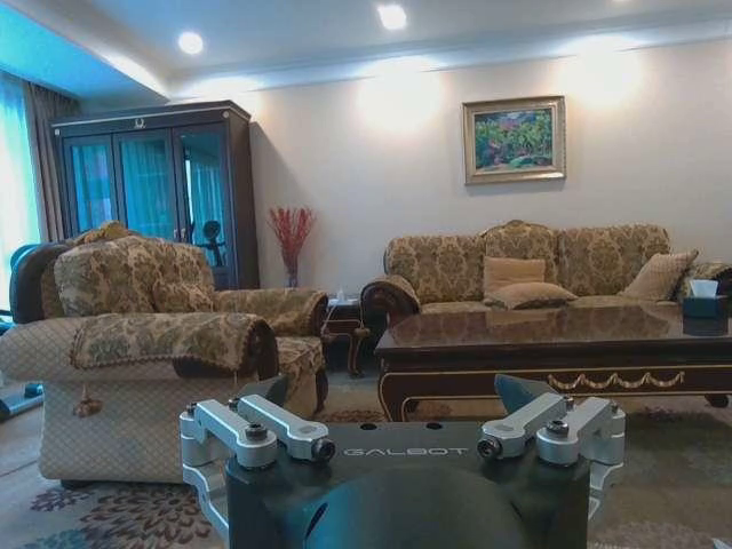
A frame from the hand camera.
The spot at pixel (358, 149) lies at roughly 3.75 meters from the camera.
The z-distance from the camera to the spot at pixel (264, 356) is 1.64 meters.
Looking at the spot at pixel (564, 143) and the spot at pixel (419, 324), the one further back is the spot at pixel (564, 143).
